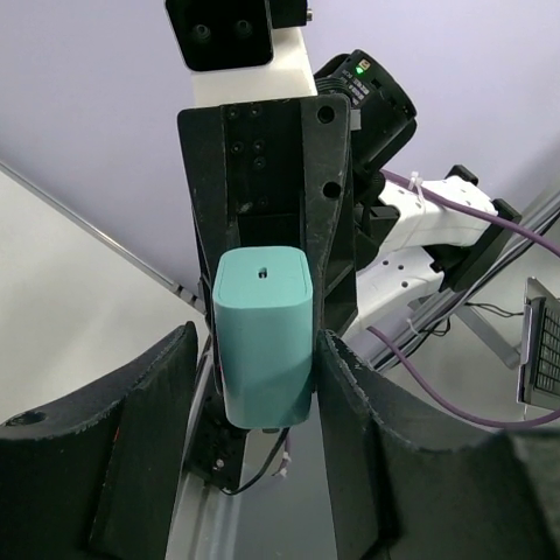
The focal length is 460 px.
For the teal plug, the width is 0.03 m.
The estimated length of the teal plug is 0.05 m.
The distance between the lens and the teal plug is 0.12 m.
